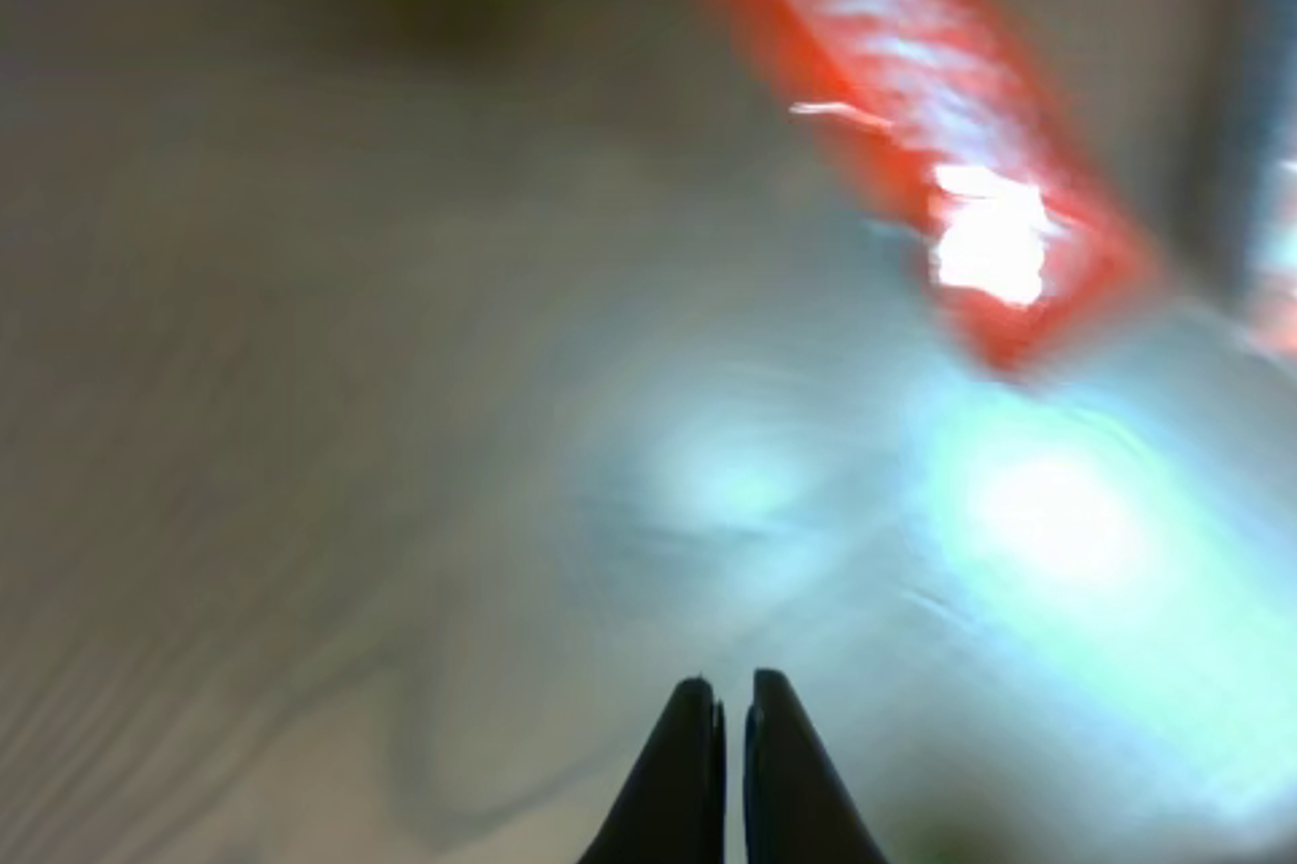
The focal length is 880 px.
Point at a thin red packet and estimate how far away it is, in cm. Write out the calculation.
Location: (892, 55)
Opposite edges: (851, 165), (1015, 43)
Span in pixels = √((1015 - 851)² + (165 - 43)²) = 204 px
True span ≈ 3.1 cm
Distance = focal length · true span / span in pixels = 880 · 3.1 / 204 = 13.4 cm
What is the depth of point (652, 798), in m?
0.067
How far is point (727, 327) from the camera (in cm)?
15.8
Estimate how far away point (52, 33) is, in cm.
13.9
